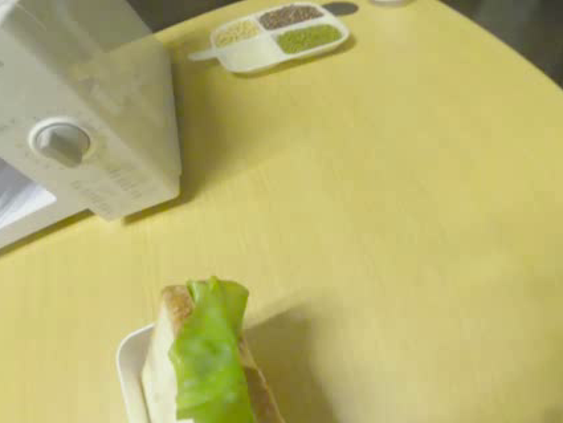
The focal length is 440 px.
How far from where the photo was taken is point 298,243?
334mm

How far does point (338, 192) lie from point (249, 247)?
0.090m

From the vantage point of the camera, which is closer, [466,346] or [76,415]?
[466,346]

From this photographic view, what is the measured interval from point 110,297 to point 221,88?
0.293 m

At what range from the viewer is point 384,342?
0.273m

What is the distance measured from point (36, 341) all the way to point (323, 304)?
281 mm

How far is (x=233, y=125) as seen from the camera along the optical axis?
1.416 ft

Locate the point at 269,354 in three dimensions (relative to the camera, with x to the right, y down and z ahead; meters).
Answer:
(-0.007, 0.115, 0.286)

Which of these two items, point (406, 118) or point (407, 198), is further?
point (406, 118)

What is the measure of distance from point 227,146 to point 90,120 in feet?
0.528

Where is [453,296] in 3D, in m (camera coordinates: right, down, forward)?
(0.124, 0.060, 0.281)

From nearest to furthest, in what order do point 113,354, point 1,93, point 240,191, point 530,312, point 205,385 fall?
point 205,385 → point 1,93 → point 530,312 → point 113,354 → point 240,191

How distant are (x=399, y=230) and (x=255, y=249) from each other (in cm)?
11.6

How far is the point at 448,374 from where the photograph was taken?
0.819 ft

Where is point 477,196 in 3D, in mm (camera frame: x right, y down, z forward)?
(159, -22, 321)

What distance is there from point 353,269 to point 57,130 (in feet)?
0.797

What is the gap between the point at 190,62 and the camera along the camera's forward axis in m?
0.527

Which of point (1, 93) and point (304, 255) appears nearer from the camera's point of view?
point (1, 93)

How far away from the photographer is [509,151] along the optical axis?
1.108ft

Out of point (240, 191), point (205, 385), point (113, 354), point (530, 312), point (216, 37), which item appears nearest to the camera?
point (205, 385)

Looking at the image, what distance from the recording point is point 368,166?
0.361 m

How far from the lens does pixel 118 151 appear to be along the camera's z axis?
0.310 meters

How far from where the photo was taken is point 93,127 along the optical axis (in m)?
0.283
